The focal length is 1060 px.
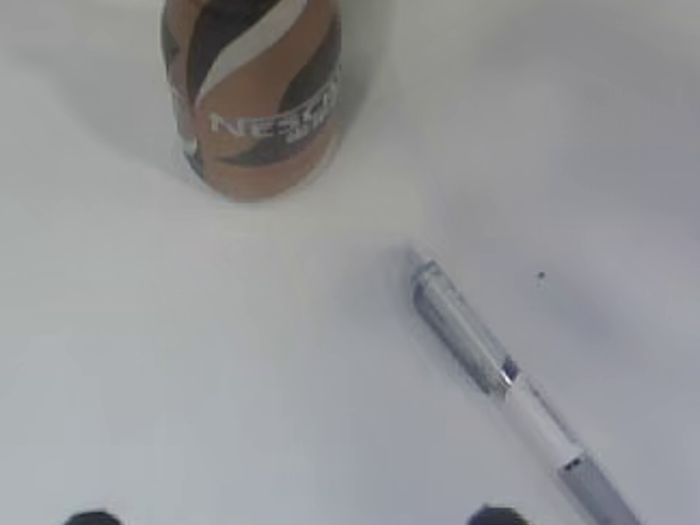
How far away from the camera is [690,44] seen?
42.6 centimetres

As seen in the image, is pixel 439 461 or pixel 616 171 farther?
pixel 616 171

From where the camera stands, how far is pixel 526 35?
1.392 ft

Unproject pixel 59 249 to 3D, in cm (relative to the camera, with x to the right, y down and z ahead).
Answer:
(-10.6, -0.5, 38.1)

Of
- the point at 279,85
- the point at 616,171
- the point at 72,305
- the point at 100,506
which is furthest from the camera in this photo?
the point at 616,171

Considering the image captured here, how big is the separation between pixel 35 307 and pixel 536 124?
198 millimetres

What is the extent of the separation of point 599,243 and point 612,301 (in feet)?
0.074

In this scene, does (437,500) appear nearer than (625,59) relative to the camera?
Yes

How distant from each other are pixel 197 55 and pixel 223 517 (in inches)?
5.95

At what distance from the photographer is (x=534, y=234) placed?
39.4 centimetres

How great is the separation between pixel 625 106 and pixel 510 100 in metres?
0.043

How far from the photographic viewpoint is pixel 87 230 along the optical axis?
1.262 feet

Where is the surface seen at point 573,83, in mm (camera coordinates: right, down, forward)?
(85, -68, 418)

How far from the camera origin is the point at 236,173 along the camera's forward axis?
1.195 feet

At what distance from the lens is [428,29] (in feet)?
1.389

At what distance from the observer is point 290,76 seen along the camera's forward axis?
31.7 cm

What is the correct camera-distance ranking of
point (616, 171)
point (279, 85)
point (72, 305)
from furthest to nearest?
point (616, 171)
point (72, 305)
point (279, 85)

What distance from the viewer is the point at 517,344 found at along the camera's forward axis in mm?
378

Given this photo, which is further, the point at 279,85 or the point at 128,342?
the point at 128,342

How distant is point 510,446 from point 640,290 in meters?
0.075

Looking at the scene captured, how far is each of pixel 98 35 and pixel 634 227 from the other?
8.50 inches

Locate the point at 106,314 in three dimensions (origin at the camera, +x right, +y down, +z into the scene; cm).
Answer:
(-8.7, 1.8, 37.3)

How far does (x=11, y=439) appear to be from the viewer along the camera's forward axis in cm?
35.5
